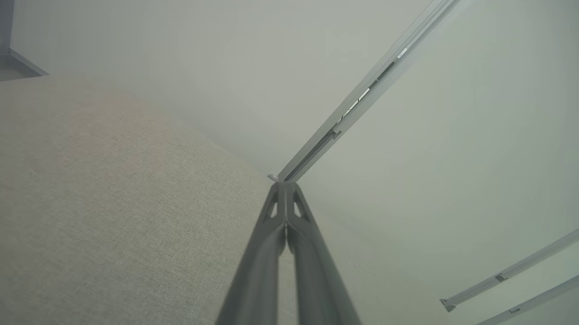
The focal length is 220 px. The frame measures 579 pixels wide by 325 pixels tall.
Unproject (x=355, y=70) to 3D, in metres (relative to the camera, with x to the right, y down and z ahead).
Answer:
(0.180, -0.231, 0.587)

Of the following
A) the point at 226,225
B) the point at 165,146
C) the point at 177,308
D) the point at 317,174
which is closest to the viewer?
the point at 177,308

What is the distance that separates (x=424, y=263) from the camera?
0.89 metres

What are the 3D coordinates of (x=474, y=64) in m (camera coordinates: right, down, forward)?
(0.482, -0.240, 0.553)

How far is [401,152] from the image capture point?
2.260 ft

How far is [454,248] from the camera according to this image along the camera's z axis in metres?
0.84

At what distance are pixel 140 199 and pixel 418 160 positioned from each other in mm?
730

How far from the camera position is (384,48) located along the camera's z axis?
1.821 ft

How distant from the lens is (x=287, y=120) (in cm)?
66.5

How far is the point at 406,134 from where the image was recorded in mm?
661

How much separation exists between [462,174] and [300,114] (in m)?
0.56

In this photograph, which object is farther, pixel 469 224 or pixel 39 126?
pixel 469 224

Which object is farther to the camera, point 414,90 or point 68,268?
point 414,90

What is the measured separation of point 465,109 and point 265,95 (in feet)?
1.85

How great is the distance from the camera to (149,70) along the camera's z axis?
630 millimetres

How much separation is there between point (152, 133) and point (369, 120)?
1.814 ft

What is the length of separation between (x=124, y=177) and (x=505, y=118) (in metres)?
0.89

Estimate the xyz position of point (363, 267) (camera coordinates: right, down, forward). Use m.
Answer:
(0.151, 0.221, 0.439)

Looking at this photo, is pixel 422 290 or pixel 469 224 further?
pixel 469 224

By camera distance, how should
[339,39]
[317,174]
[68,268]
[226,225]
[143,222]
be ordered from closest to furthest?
1. [68,268]
2. [143,222]
3. [226,225]
4. [339,39]
5. [317,174]

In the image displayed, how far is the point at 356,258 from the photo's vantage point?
1.480 ft

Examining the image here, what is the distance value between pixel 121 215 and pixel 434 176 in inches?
31.90

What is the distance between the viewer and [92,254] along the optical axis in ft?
0.61
